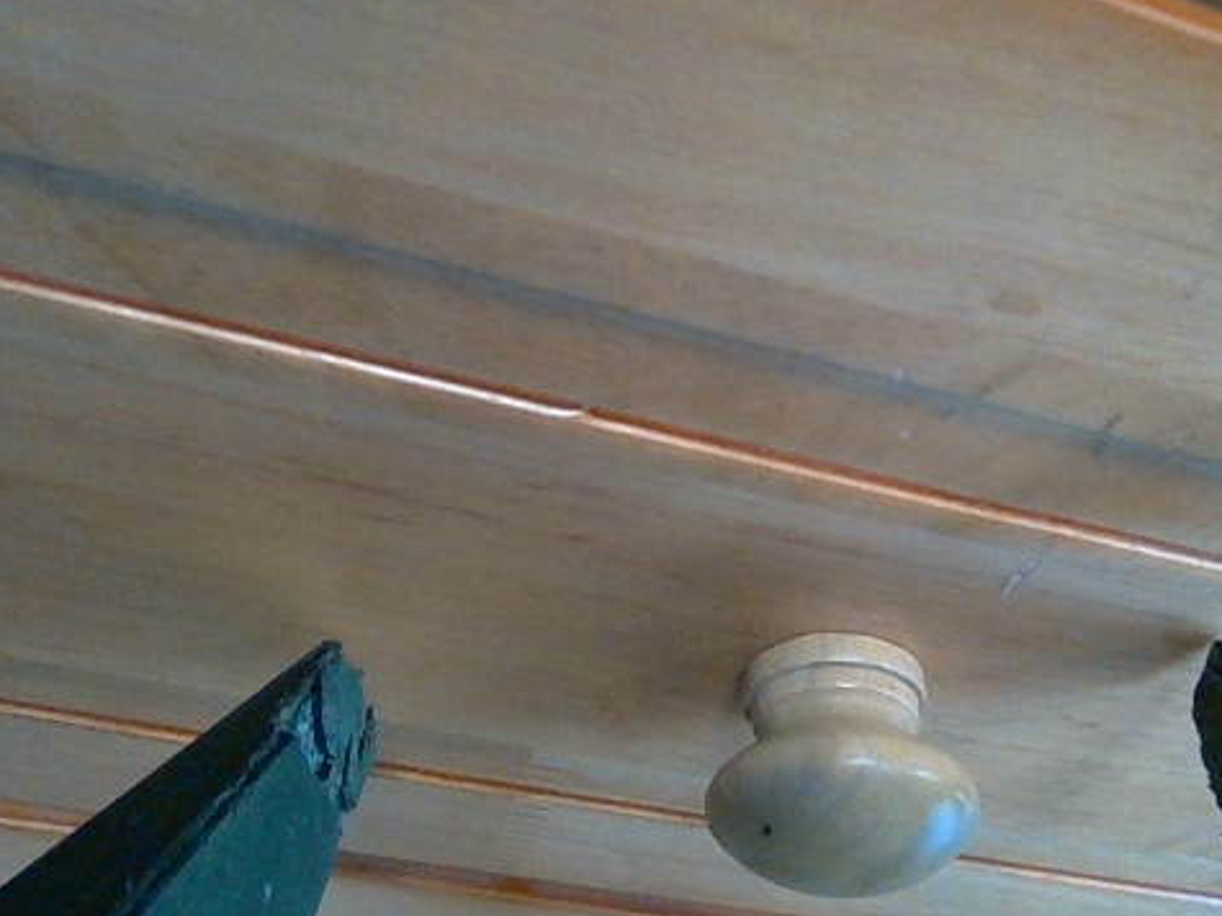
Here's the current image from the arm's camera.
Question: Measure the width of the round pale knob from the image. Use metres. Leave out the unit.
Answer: 0.021

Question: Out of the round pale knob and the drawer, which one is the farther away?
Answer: round pale knob

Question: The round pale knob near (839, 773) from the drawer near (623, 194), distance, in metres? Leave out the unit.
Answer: 0.053

